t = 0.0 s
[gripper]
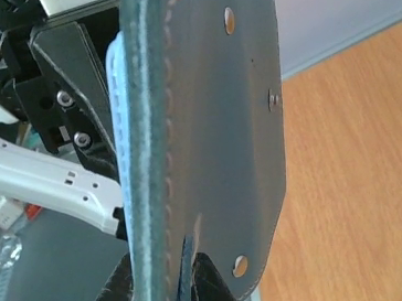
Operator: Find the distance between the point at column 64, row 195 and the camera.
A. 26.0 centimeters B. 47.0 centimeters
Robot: B.
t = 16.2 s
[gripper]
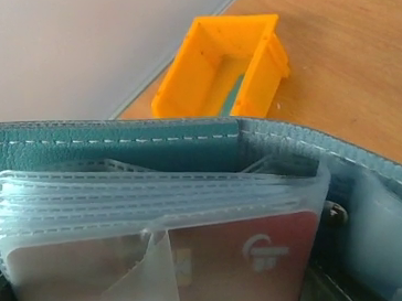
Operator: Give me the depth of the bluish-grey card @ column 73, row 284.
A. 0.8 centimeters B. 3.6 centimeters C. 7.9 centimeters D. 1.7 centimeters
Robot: C.
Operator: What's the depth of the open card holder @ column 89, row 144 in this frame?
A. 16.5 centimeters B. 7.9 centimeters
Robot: B.
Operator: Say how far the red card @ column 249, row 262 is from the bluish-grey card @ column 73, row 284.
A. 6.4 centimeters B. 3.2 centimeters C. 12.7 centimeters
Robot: B.
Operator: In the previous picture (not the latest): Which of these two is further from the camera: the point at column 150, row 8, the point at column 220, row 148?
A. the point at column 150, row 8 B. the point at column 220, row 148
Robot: B.
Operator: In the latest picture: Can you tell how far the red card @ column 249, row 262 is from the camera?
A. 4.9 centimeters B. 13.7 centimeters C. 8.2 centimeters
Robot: C.
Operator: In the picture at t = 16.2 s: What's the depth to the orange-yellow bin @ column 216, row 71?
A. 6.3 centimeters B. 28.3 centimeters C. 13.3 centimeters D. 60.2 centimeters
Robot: D.
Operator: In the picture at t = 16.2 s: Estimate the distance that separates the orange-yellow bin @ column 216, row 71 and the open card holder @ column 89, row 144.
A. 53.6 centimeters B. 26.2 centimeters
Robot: A.
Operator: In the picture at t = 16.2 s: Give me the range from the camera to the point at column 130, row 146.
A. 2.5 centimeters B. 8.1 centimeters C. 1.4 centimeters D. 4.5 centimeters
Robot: B.
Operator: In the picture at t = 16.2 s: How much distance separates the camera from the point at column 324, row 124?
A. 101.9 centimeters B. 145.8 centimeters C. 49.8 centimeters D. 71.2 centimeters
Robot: C.
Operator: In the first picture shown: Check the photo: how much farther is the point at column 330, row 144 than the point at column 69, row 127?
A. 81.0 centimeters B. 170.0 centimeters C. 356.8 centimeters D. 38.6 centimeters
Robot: D.
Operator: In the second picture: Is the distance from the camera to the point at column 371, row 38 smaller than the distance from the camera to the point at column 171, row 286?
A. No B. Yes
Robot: A.
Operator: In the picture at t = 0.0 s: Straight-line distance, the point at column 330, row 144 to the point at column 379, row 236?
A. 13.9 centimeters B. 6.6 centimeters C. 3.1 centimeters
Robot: A.
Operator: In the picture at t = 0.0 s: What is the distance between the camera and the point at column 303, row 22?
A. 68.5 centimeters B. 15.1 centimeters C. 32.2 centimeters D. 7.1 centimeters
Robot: A.
